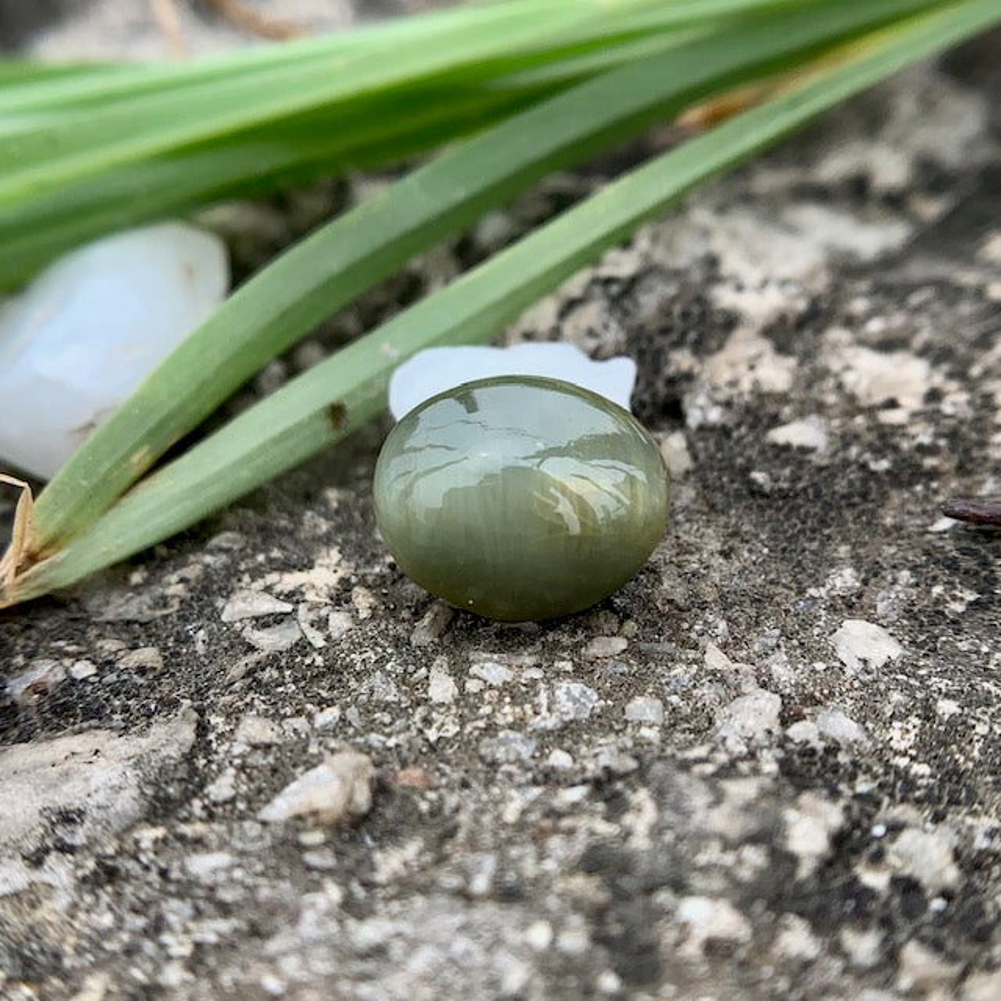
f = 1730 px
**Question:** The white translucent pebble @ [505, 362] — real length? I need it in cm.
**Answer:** 1.4 cm.

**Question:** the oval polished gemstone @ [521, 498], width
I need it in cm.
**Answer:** 1.4 cm.

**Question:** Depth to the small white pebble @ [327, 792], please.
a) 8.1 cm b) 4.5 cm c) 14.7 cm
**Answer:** a) 8.1 cm

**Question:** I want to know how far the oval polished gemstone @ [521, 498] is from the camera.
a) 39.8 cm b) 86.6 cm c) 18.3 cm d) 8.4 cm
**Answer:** d) 8.4 cm

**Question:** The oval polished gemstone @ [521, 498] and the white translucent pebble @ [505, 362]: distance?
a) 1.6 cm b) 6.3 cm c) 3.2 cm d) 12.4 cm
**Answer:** a) 1.6 cm

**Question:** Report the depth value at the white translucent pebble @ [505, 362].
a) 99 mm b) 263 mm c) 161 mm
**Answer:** a) 99 mm

